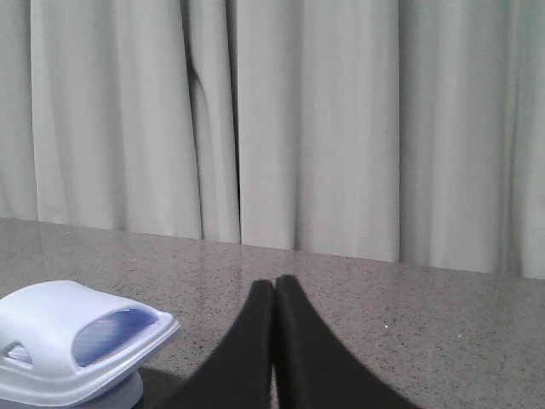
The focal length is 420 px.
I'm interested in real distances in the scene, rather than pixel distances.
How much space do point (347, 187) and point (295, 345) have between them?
59.4 cm

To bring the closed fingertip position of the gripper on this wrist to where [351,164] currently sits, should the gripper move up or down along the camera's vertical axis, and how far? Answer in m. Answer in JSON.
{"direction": "up", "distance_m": 0.080}

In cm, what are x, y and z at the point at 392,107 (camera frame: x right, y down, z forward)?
(17.0, -12.8, 60.9)

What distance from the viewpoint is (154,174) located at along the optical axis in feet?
2.484

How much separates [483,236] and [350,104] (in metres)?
0.273

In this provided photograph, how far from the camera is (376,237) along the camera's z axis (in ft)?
2.125

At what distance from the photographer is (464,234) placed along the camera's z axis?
61.3cm

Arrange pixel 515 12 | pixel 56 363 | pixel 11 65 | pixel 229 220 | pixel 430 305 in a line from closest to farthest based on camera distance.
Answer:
pixel 56 363
pixel 430 305
pixel 515 12
pixel 229 220
pixel 11 65

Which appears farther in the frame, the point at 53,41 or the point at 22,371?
the point at 53,41

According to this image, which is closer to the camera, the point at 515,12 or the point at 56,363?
the point at 56,363

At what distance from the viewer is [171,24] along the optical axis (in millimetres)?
690

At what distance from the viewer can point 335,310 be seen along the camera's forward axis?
0.488 metres

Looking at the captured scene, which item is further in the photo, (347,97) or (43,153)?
(43,153)

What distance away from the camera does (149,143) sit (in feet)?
2.457

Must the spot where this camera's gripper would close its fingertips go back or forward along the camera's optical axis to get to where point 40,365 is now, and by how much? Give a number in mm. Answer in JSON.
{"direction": "forward", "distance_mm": 147}

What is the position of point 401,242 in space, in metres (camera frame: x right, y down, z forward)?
(0.196, 0.073, 0.651)

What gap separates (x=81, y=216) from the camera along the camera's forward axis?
81.6cm

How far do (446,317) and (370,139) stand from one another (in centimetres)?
26.9

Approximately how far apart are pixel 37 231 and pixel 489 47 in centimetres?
80.5

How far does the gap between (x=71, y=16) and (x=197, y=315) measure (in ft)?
1.905

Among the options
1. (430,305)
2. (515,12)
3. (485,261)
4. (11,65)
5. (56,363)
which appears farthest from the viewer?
(11,65)

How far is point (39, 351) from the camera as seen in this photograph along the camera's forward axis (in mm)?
266

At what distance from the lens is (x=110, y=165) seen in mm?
789

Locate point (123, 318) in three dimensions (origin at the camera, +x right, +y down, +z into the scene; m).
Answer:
(-0.111, 0.090, 0.307)

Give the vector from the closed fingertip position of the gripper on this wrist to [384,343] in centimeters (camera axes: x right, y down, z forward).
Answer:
(10.8, 11.7, 30.4)

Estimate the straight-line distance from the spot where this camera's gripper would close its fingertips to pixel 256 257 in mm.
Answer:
543

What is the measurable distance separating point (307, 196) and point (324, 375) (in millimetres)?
629
